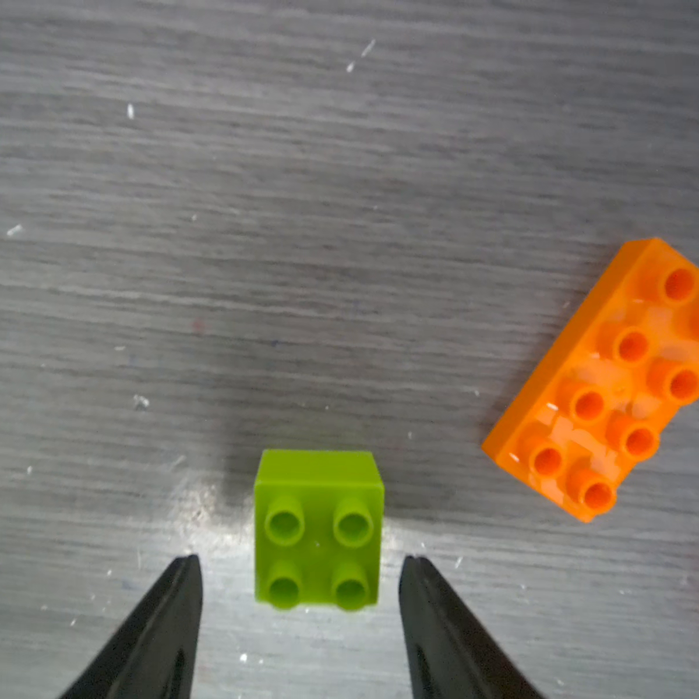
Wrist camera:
vertical distance from gripper axis to the lime green square lego brick at column 317, row 527 (tool frame)? Give it in inches. Leave out the unit. Use signs: + is down. Answer: -0.5
How far is the lime green square lego brick at column 317, row 527 from where the picture was taken? Give it in inches. Leave out the unit. Answer: 3.6
